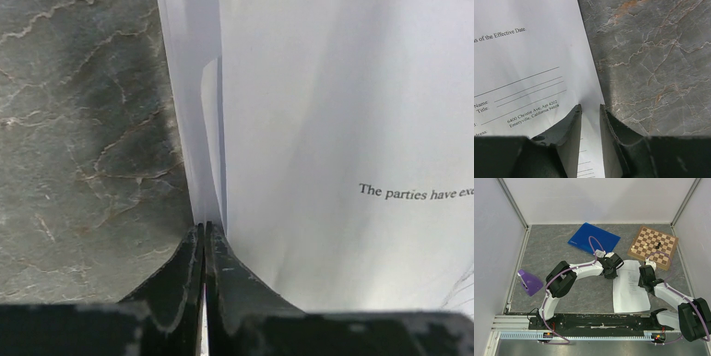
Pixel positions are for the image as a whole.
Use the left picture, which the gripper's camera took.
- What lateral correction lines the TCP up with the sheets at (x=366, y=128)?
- right 6.0 centimeters
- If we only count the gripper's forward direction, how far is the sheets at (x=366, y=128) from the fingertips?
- about 2.8 centimeters
